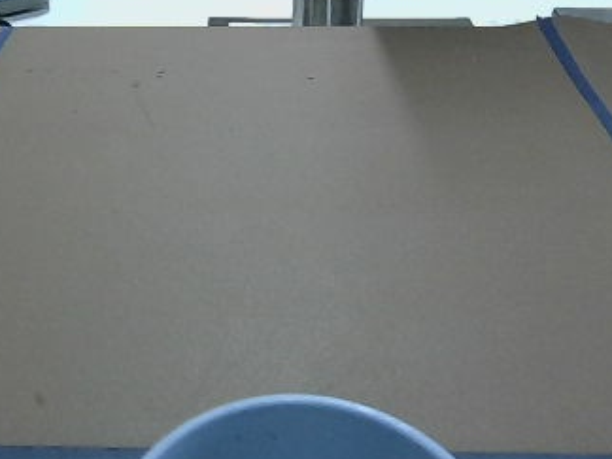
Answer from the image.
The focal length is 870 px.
What depth would a depth sensor at the camera report for the surface at 339,452?
(A) 20.2 cm
(B) 6.3 cm
(C) 11.2 cm
(D) 36.2 cm

A

What depth would a depth sensor at the camera report for the surface at 603,72?
(A) 31.1 cm
(B) 16.3 cm
(C) 113.1 cm
(D) 59.3 cm

D

What depth would a depth sensor at the camera report for the surface at 257,87?
(A) 121.1 cm
(B) 178.2 cm
(C) 56.0 cm
(D) 82.3 cm

C

